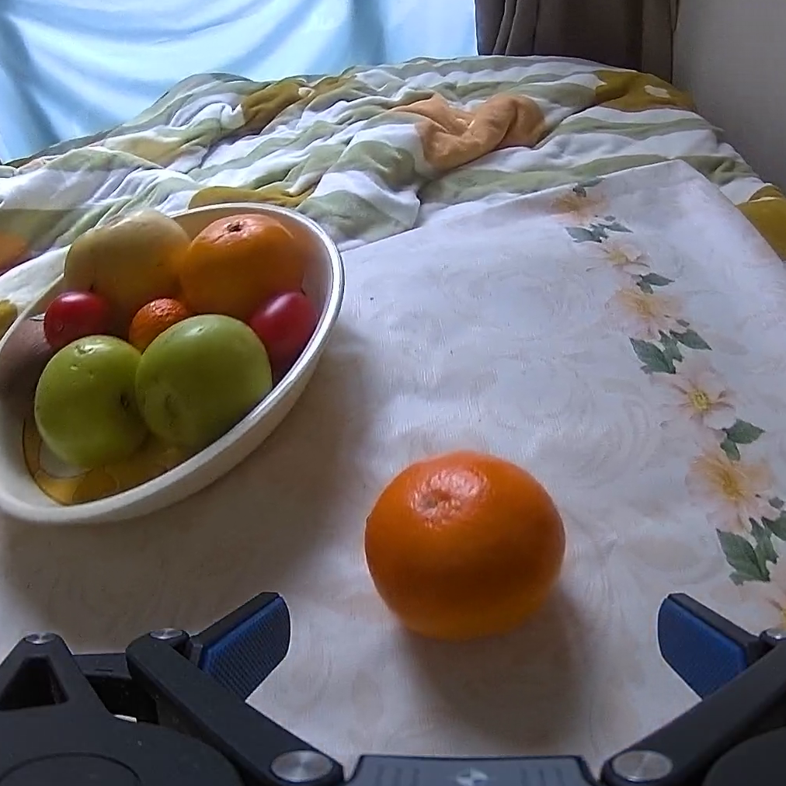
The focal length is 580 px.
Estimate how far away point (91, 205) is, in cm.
68.8
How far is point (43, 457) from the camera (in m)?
0.219
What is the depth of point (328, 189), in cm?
57.3
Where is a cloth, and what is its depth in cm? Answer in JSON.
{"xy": [618, 339], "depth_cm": 24.9}
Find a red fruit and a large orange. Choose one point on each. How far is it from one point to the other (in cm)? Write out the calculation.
Red fruit: at (74, 314), depth ≈ 20.0 cm
Large orange: at (463, 535), depth ≈ 15.2 cm
Difference in the image plane ≈ 18.5 cm
Depth difference = 20.0 − 15.2 = 4.8 cm
Straight-line distance = √(difference in the image plane² + depth difference²) = √(18.5² + 4.8²) = 19.1 cm
